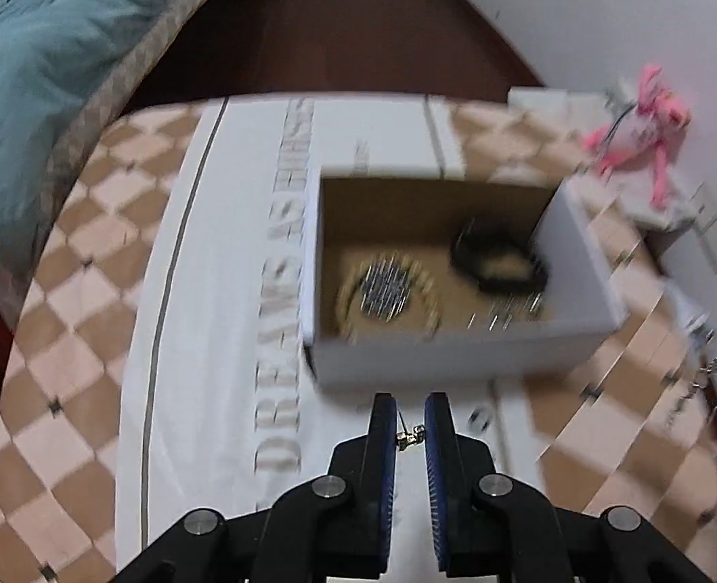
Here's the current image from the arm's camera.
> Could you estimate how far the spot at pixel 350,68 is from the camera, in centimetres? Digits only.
132.8
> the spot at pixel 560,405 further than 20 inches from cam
no
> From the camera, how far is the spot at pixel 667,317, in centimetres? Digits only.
29.0
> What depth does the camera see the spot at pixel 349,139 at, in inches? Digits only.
15.2
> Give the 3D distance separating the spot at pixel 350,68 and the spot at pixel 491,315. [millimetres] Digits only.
1327
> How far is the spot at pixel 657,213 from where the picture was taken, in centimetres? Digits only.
72.1
